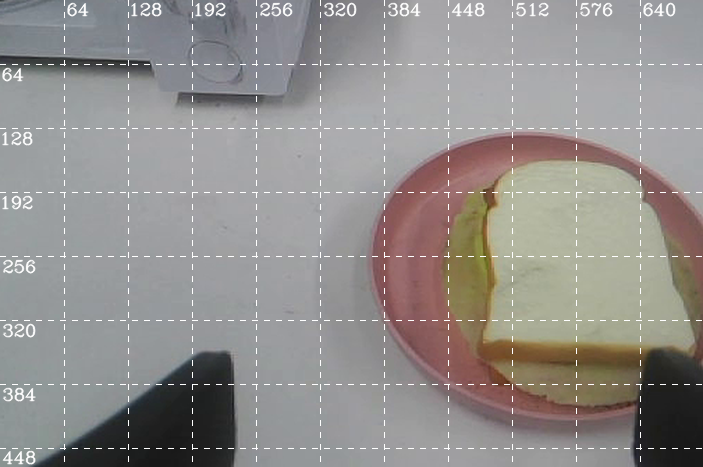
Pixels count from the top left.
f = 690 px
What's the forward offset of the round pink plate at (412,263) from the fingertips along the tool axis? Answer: approx. 11.4 inches
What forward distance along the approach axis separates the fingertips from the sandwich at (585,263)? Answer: approx. 9.5 inches
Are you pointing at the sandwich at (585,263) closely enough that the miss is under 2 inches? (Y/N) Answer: N
